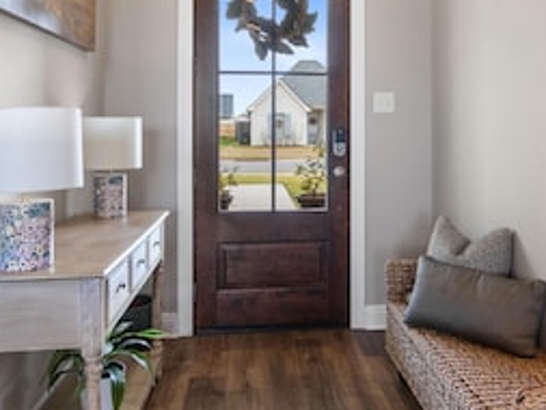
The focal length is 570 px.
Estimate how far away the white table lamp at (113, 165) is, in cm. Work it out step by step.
Endpoints: (112, 116), (112, 218)
Real size ≈ 40.8 cm
Apparent size = 218 - 116 = 102 px
Depth = focal length · real size / apparent size = 570 · 40.8 / 102 = 228.0 cm
